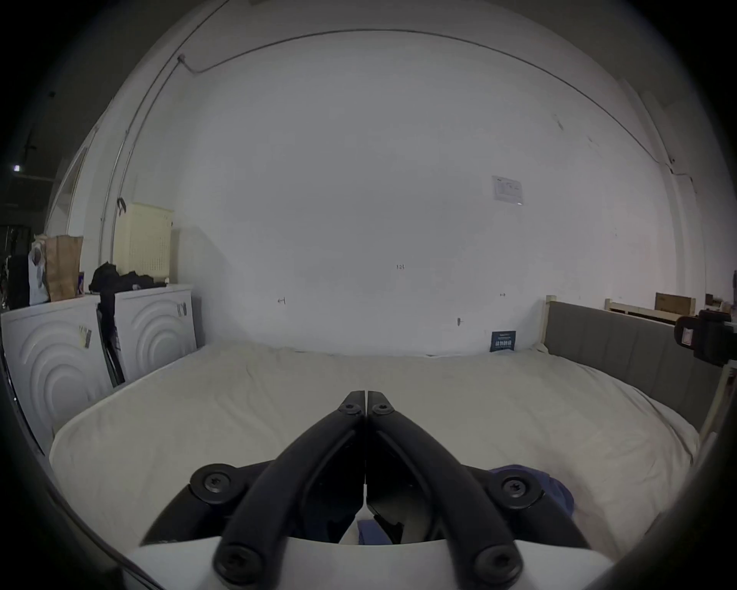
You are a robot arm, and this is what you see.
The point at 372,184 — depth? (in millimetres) 1078 millimetres
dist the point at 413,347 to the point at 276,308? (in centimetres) 78.7 centimetres
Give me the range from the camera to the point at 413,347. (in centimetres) 114.7 centimetres
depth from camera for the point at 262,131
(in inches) 41.5 inches
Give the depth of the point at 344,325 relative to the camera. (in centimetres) 114.8 centimetres
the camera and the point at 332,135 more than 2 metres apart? nope
